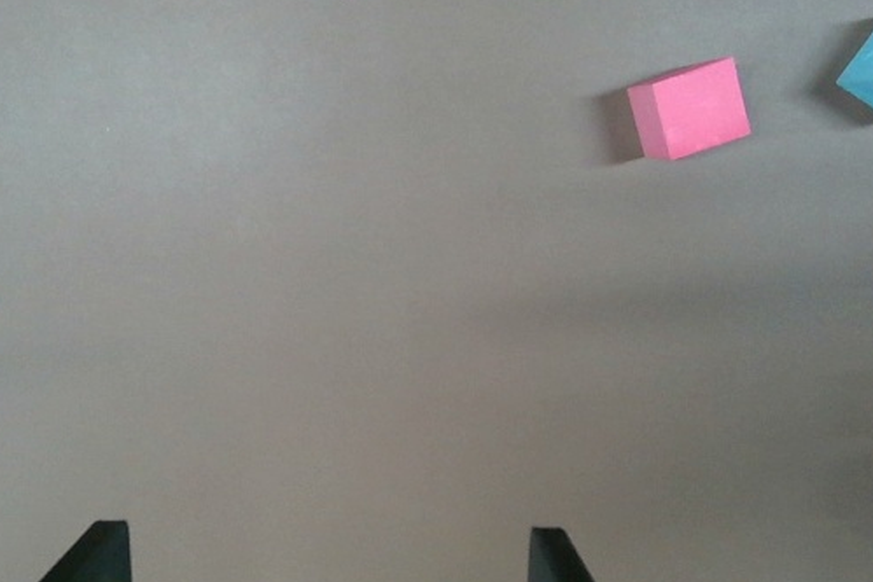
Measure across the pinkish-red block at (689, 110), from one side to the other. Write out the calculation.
Physical size ≈ 6.2 cm
Edge pixels: (679, 70), (701, 152)
Size in pixels = √((701 - 679)² + (152 - 70)²) = 85 px
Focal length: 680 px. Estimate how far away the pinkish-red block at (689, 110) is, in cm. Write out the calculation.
Distance from the camera = focal length · physical size / size in pixels = 680 · 6.2 / 85 = 49.6 cm
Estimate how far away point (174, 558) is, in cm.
68.1
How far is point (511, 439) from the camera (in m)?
0.636
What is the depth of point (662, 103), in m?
0.501
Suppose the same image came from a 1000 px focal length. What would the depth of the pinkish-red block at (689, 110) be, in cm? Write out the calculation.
Distance from the camera = focal length · physical size / size in pixels = 1000 · 6.2 / 85 = 72.9 cm
